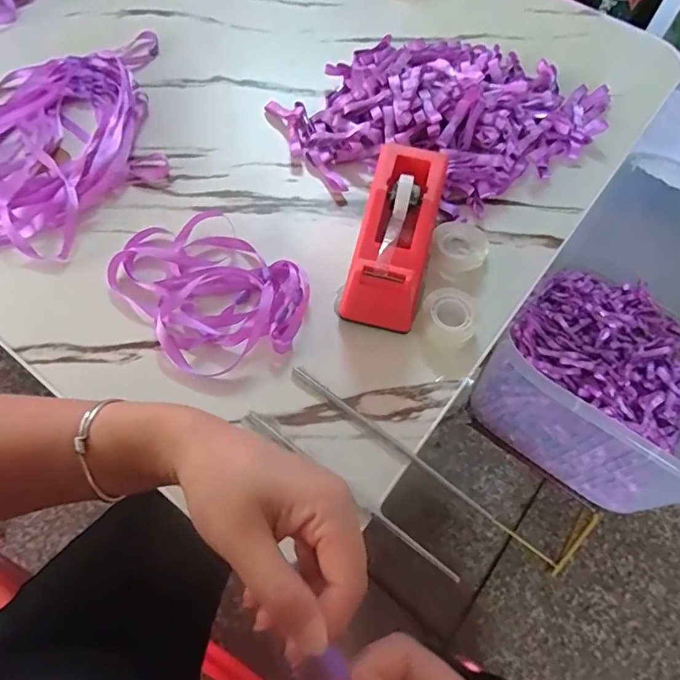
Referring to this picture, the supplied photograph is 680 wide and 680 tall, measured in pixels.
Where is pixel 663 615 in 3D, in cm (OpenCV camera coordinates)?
(65.8, 56.1, 98.3)

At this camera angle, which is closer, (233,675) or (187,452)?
(187,452)

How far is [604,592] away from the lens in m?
0.994

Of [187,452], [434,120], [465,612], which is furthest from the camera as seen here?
[465,612]

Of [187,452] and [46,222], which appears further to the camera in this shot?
[46,222]

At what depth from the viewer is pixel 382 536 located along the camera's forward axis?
1006 mm

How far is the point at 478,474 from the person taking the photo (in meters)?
1.101

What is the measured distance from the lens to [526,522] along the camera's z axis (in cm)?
105.0

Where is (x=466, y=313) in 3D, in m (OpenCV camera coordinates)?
(0.105, -0.022, 0.399)

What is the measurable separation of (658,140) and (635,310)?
0.808 m

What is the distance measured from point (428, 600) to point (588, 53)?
3.160 ft

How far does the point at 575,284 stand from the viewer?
905mm

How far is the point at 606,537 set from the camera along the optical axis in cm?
105.4

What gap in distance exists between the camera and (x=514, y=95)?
525mm

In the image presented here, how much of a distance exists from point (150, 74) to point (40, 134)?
0.142m

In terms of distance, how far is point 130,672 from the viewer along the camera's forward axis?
0.442 meters

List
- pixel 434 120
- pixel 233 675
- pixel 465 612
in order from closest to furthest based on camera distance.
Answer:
pixel 434 120 < pixel 233 675 < pixel 465 612

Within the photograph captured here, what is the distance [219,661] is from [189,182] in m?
0.702

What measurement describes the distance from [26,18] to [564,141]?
2.147 ft

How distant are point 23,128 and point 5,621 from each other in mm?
479

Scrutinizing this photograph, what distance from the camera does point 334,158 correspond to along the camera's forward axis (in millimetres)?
496

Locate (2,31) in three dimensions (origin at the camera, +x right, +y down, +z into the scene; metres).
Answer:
(-0.406, -0.371, 0.581)
